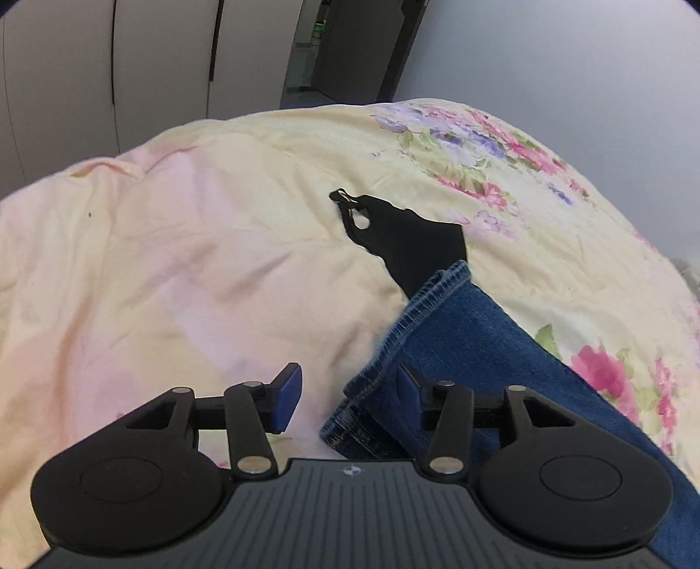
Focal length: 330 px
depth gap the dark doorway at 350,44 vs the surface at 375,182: 150.1 cm
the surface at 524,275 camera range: 33.2 cm
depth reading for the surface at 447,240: 32.3 cm
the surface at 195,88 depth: 104.7 cm
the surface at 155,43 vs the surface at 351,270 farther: the surface at 155,43
